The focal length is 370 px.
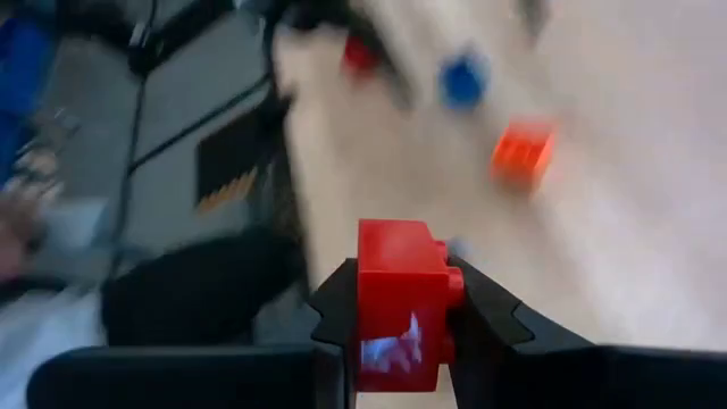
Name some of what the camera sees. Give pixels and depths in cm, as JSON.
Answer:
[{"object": "red block", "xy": [397, 301], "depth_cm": 7.6}]

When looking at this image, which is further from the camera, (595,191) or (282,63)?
(282,63)

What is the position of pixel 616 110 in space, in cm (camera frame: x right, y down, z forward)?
(17.5, -6.7, 25.5)

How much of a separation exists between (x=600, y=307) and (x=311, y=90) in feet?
1.127

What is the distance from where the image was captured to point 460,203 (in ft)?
0.920

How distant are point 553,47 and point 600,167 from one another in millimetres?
116

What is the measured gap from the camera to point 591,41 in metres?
0.284

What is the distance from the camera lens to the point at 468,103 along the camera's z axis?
310 millimetres

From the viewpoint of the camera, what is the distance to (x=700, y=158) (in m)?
0.221

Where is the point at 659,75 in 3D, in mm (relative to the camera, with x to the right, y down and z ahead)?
(202, -90, 251)

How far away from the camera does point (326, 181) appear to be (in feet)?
1.157

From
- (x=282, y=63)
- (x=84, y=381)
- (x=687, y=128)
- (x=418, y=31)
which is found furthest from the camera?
(x=282, y=63)

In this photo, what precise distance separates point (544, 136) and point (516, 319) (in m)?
0.215

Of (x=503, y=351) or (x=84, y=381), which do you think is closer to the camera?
(x=84, y=381)

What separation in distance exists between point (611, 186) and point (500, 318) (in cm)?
21.9

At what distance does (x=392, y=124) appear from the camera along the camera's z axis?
1.125 feet

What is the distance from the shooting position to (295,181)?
37.2 centimetres

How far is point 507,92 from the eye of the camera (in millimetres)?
300
